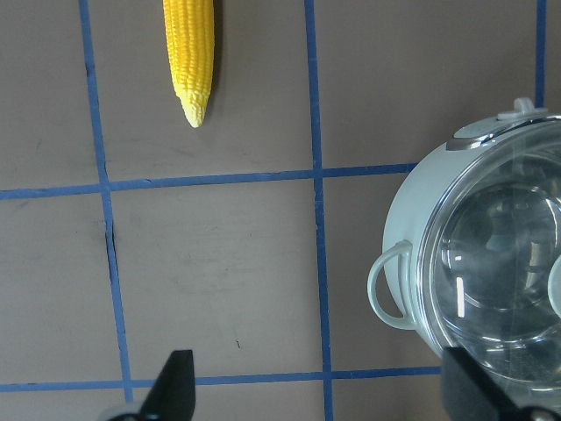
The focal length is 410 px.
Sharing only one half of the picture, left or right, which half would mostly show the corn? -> Left.
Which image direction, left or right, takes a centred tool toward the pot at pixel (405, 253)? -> Right.
